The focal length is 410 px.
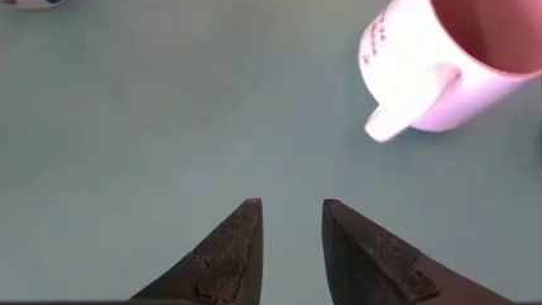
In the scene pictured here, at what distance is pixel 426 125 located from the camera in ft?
0.976

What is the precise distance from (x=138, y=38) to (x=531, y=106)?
1.040 feet

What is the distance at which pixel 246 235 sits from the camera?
8.2 cm

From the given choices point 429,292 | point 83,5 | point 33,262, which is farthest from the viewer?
point 83,5

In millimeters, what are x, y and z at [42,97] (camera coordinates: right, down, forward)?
(-138, -33, 242)

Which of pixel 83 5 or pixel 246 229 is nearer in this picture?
pixel 246 229

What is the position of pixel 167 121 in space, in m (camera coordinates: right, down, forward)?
(-0.066, -0.020, 0.260)

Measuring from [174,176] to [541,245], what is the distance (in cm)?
27.0

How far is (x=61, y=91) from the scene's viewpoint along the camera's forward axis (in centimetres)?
24.7

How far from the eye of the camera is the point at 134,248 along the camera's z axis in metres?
0.233

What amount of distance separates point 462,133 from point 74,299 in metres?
0.287

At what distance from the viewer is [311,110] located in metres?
0.291

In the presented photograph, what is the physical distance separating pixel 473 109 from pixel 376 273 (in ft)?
0.750

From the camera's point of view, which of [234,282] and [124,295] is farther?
[124,295]

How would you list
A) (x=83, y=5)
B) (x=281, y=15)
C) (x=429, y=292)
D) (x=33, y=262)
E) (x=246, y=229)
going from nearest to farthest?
(x=429, y=292), (x=246, y=229), (x=33, y=262), (x=83, y=5), (x=281, y=15)

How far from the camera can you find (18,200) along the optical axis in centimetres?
22.3

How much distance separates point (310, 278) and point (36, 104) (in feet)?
0.645

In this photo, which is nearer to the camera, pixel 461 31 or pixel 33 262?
pixel 33 262

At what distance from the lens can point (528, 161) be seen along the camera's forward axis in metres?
0.331

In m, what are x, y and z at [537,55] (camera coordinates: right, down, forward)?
(0.164, -0.060, 0.258)

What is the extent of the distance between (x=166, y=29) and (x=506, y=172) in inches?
10.80

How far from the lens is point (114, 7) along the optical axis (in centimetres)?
27.3

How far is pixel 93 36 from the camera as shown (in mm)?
263
